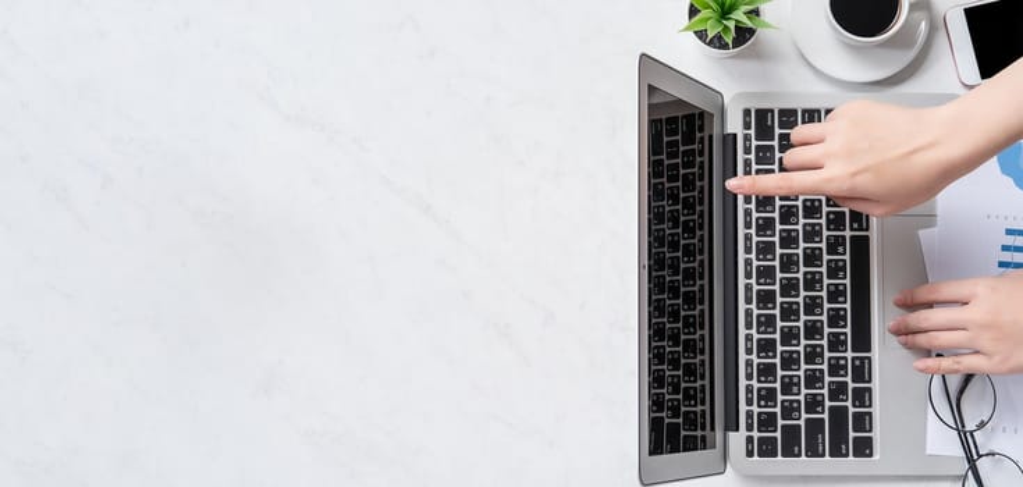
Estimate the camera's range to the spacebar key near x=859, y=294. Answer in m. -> The depth of the spacebar key near x=859, y=294 is 1.098 m.
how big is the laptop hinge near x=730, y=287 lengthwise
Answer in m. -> Along its longest axis, the laptop hinge near x=730, y=287 measures 0.230 m.
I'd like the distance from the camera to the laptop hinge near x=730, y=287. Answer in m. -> The distance between the lens and the laptop hinge near x=730, y=287 is 1.098 m.
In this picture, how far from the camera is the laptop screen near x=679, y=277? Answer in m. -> The laptop screen near x=679, y=277 appears at a camera distance of 1.093 m.
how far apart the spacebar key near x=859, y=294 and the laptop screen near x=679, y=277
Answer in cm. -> The distance separating the spacebar key near x=859, y=294 and the laptop screen near x=679, y=277 is roughly 14.1 cm.
